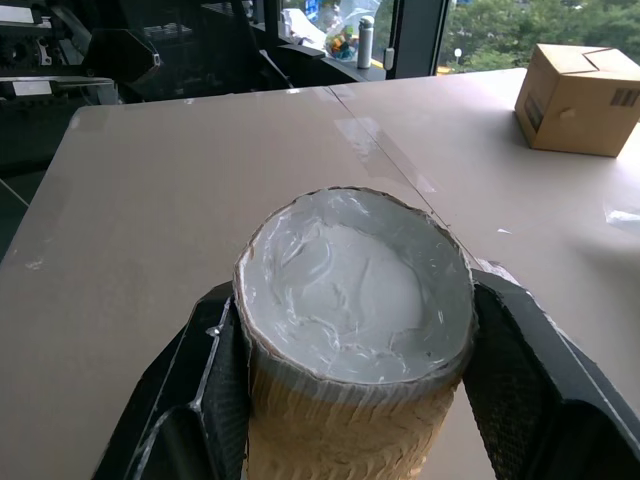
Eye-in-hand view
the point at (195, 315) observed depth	7.9 cm
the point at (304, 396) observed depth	7.2 cm
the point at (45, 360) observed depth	25.4 cm
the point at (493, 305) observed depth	7.9 cm
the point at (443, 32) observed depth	116.6 cm
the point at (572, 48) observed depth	47.7 cm
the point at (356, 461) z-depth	8.2 cm
